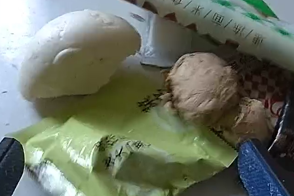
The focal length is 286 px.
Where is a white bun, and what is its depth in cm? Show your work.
Position in the image: (80, 54)
Edges: (22, 60), (141, 44)
Size in the image = √((141 - 22)² + (60 - 44)²) = 120 px
True size ≈ 5.5 cm
Distance = focal length · true size / size in the image = 286 · 5.5 / 120 = 13.1 cm
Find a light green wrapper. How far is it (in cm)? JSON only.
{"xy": [121, 169], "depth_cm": 9.7}
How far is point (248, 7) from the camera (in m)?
0.13
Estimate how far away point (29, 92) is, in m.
0.13
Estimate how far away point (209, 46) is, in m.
0.13
